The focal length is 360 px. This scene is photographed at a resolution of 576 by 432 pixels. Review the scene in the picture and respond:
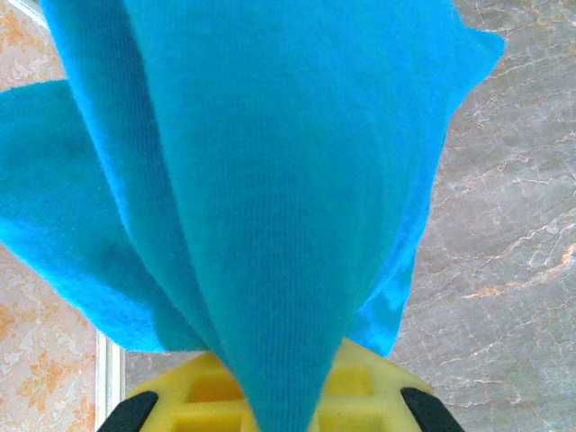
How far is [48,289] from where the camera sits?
0.374m

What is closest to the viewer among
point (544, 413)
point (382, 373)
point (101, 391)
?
point (382, 373)

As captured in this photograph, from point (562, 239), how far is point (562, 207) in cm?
3.0

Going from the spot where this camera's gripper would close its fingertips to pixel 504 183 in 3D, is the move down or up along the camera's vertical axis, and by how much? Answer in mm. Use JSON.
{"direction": "up", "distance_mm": 67}

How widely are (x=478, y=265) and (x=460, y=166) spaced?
9.7cm

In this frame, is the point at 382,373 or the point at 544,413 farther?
the point at 544,413

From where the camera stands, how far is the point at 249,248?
0.057 metres

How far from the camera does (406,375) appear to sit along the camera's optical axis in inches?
2.62

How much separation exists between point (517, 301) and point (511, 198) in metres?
0.098

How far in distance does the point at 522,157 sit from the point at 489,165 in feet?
0.102

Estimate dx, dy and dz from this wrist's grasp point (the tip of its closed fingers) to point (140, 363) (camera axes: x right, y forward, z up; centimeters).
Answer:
(-15.8, 29.2, -12.6)

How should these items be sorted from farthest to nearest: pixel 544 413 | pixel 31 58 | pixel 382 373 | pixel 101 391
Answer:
pixel 101 391
pixel 31 58
pixel 544 413
pixel 382 373

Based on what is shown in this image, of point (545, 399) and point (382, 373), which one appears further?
point (545, 399)

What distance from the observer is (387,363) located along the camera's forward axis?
0.232 feet

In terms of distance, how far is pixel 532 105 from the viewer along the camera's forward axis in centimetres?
33.9

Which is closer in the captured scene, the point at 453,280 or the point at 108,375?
the point at 453,280

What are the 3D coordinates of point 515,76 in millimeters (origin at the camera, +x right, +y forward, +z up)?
(227, 343, 137)

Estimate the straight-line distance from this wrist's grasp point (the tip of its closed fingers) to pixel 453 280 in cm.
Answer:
29.7

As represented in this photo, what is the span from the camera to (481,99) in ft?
1.138

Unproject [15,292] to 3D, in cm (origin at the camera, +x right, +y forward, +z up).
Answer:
(-25.8, 33.7, -7.2)

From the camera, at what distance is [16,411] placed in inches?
13.09

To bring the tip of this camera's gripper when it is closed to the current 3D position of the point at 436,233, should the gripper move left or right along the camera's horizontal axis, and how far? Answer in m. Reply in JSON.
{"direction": "right", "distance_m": 0.148}

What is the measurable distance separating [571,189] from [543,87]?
10.1cm

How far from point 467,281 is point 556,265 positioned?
3.16 inches

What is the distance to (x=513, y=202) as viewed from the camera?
336 mm

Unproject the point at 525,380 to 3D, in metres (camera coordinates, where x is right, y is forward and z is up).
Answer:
(0.224, 0.325, -0.151)

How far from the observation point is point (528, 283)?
0.329 m
